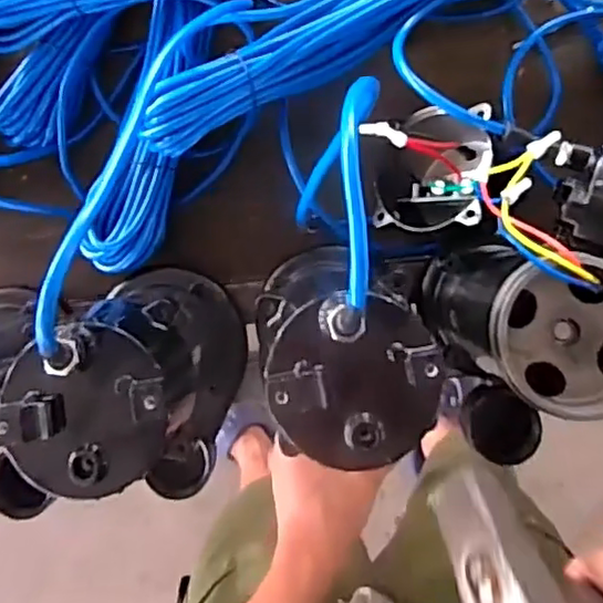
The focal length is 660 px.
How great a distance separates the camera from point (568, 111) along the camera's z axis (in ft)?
1.82

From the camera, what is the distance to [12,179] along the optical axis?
1.836 feet

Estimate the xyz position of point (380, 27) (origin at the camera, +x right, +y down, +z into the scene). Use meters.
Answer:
(0.064, -0.223, 0.502)

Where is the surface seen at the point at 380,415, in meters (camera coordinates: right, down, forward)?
(0.037, 0.050, 0.345)

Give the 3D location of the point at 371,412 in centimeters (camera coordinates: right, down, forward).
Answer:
(3.3, 4.9, 34.4)

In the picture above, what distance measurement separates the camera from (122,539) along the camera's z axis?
140.0 centimetres

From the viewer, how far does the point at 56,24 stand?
0.50 metres

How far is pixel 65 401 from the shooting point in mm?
353

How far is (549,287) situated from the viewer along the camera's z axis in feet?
1.33

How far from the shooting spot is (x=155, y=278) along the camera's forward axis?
540mm

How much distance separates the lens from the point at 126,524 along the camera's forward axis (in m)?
1.38

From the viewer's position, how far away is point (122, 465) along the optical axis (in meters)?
0.35

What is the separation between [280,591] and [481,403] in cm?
19.8
